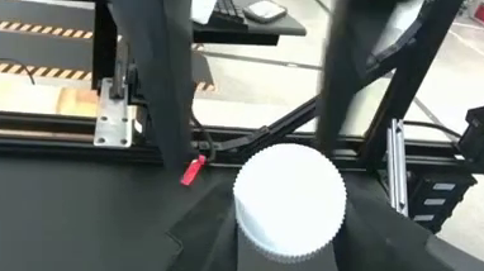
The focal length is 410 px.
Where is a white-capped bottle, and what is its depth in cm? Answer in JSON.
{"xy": [289, 200], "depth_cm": 9.4}
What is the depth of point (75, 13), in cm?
285.3
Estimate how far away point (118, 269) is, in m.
0.439
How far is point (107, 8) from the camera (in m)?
1.257
